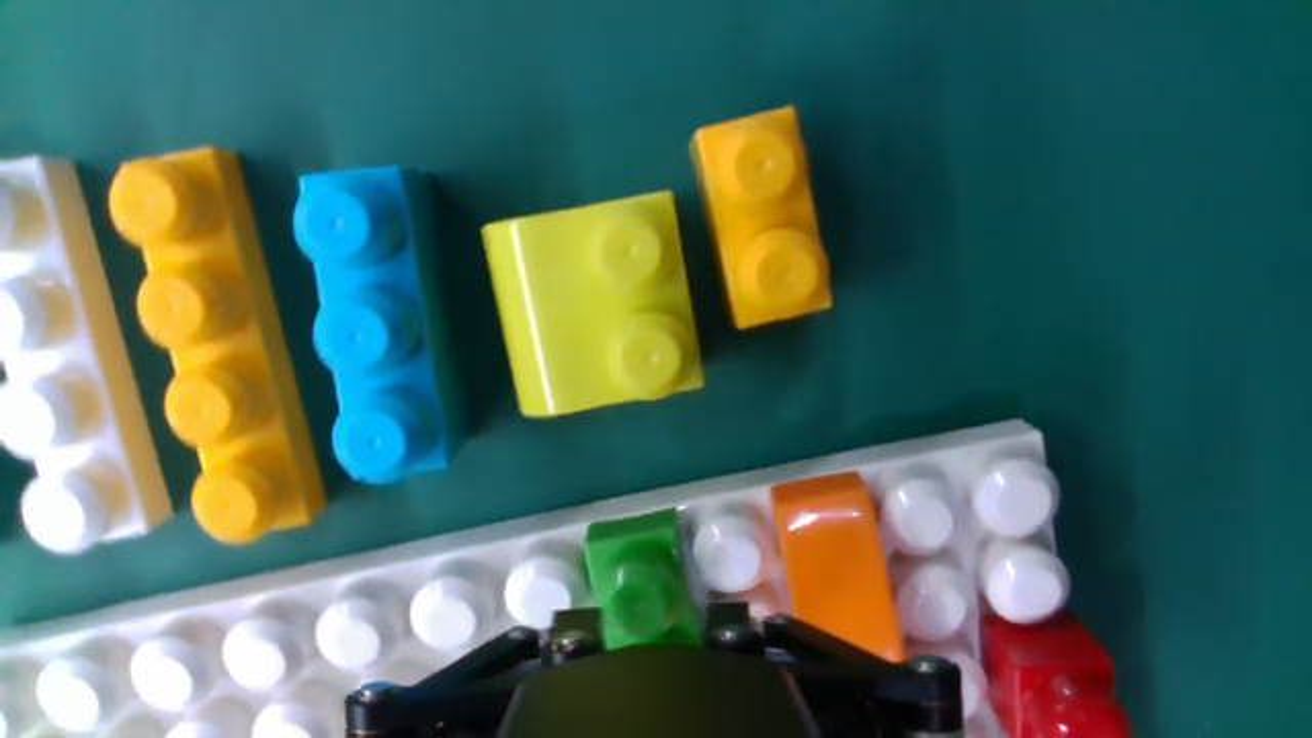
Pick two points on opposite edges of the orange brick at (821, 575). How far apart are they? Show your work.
Actual span ≈ 3.2 cm
Edge pixels: (787, 583), (884, 563)
Span in the image = √((884 - 787)² + (583 - 563)²) = 99 px
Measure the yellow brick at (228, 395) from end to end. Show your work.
Actual span ≈ 12.3 cm
Edge pixels: (166, 157), (264, 531)
Span in the image = √((264 - 166)² + (531 - 157)²) = 387 px
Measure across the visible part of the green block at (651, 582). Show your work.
Actual span ≈ 3.0 cm
Edge pixels: (595, 594), (683, 576)
Span in the image = √((683 - 595)² + (594 - 576)²) = 90 px
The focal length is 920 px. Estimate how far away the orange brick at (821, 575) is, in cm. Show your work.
Distance = focal length · actual span / span in the image = 920 · 3.2 / 99 = 29.7 cm
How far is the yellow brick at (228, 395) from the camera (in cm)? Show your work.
Distance = focal length · actual span / span in the image = 920 · 12.3 / 387 = 29.2 cm
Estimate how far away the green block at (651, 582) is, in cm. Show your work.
Distance = focal length · actual span / span in the image = 920 · 3.0 / 90 = 30.7 cm
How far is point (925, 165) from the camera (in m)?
0.325
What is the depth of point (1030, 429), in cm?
32.4
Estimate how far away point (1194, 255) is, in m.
0.333
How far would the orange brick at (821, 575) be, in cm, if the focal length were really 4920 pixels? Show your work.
Distance = focal length · actual span / span in the image = 4920 · 3.2 / 99 = 159.0 cm
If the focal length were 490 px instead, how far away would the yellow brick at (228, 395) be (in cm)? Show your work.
Distance = focal length · actual span / span in the image = 490 · 12.3 / 387 = 15.6 cm
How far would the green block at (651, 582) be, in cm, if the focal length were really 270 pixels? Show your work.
Distance = focal length · actual span / span in the image = 270 · 3.0 / 90 = 9.0 cm
